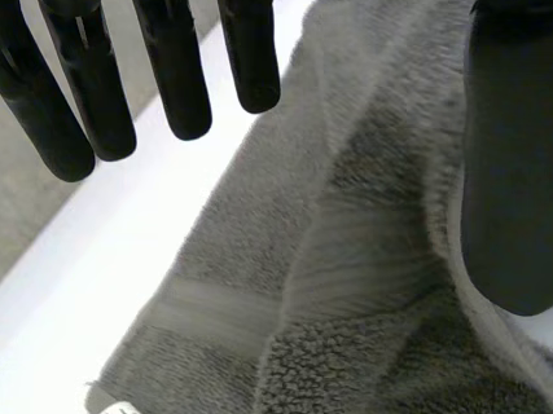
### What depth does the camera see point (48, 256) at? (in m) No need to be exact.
0.55 m

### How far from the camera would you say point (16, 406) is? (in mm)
393 mm

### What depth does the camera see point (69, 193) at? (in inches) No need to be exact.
24 in

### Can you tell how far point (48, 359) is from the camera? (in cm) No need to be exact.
41 cm

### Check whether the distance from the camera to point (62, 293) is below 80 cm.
yes

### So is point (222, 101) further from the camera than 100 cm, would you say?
no

